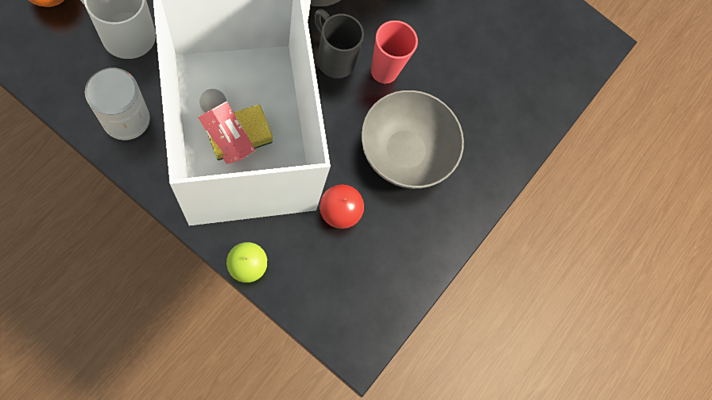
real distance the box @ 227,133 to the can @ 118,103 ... 16 centimetres
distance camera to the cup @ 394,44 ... 107 centimetres
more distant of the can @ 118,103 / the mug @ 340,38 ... The mug
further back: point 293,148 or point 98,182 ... Point 98,182
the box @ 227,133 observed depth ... 95 centimetres
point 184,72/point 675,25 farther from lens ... Point 675,25
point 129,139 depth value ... 101 centimetres
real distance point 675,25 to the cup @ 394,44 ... 158 centimetres
